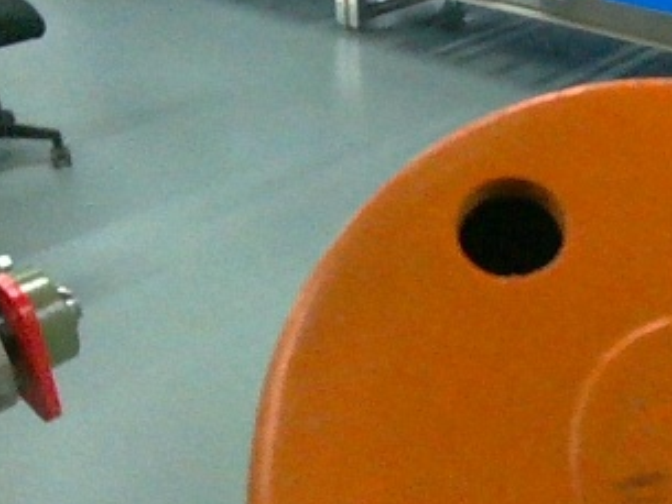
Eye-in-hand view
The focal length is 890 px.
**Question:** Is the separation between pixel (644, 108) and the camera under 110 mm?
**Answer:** yes

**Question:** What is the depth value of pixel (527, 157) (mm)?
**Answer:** 80 mm

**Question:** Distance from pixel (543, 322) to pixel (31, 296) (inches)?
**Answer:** 21.1 in

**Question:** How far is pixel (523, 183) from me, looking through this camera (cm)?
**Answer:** 7.9 cm

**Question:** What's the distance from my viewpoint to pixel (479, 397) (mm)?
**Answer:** 71 mm

